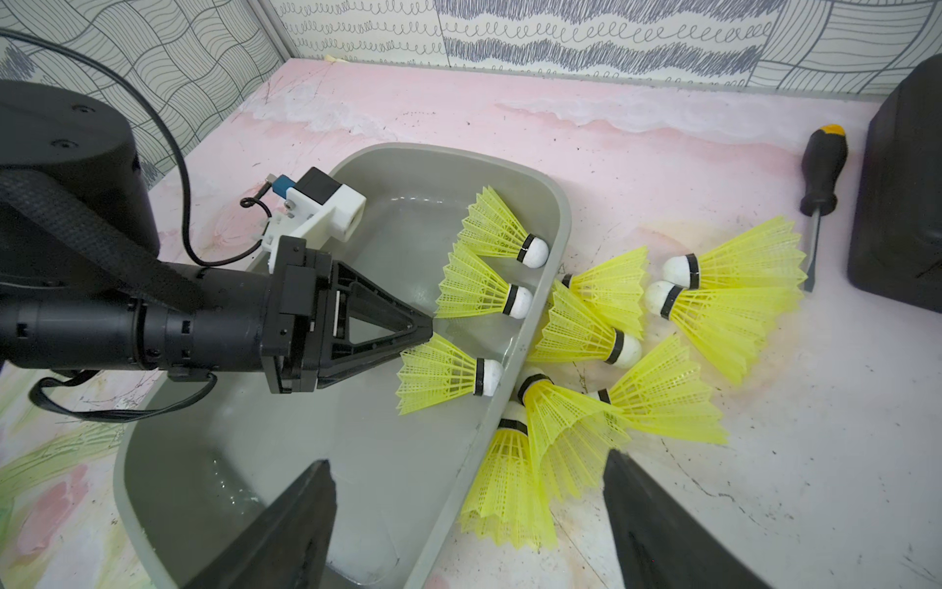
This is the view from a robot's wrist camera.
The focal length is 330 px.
Query: Are the gripper fingertips closer than 300 mm to the screwdriver at x=821, y=168? Answer yes or no.
Result: No.
